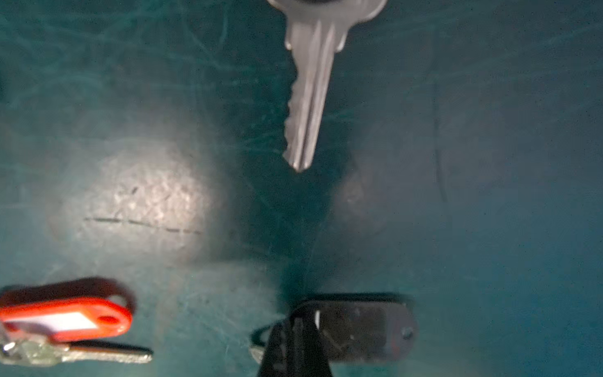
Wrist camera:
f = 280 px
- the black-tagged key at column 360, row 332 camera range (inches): 4.3
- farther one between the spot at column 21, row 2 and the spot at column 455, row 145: spot at column 455, row 145
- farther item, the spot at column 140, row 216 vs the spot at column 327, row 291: spot at column 327, row 291
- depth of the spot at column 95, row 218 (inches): 3.0
